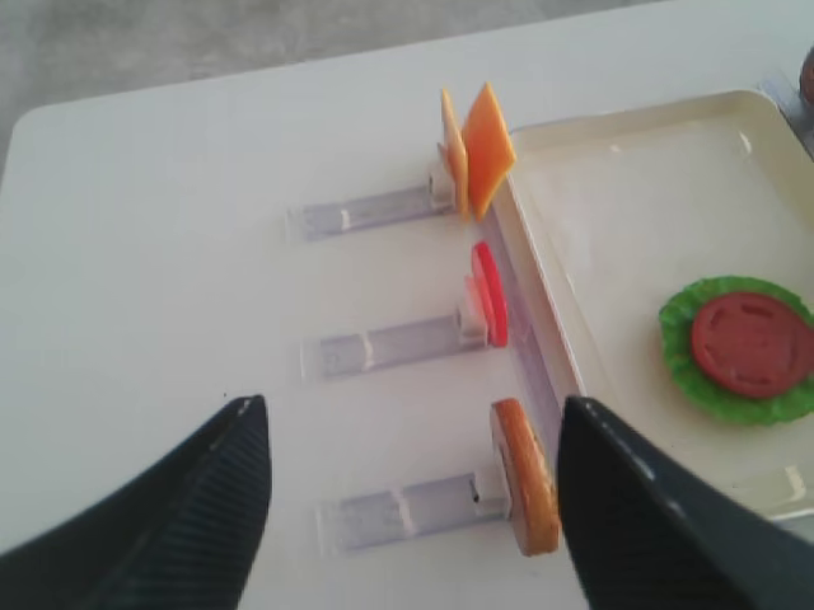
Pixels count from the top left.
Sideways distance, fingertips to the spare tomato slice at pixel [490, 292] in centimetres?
5.8 to the right
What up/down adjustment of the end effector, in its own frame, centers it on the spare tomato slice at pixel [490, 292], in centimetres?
9.5 down
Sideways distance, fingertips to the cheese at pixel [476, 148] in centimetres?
6.0 to the right
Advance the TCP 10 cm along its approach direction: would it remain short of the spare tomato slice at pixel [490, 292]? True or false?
True.
